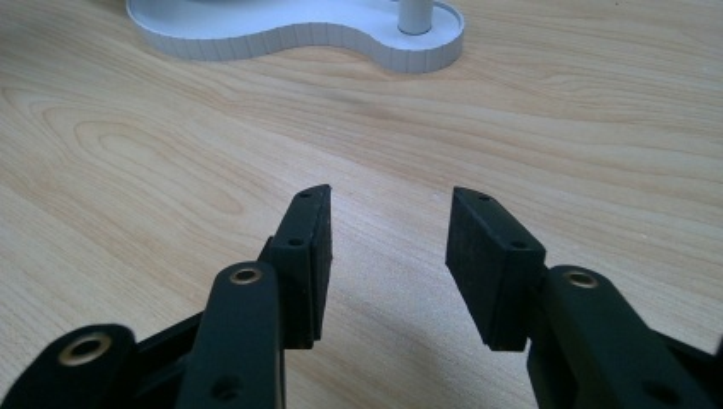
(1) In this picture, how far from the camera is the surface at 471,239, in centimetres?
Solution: 9.1 centimetres.
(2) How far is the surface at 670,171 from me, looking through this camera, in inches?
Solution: 6.4 inches or so.
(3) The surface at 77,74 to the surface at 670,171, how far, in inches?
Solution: 13.3 inches or so.
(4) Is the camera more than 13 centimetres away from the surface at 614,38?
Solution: Yes.
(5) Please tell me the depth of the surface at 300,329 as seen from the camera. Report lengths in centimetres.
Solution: Depth: 7.9 centimetres.
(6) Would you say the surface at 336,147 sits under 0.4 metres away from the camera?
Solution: Yes.
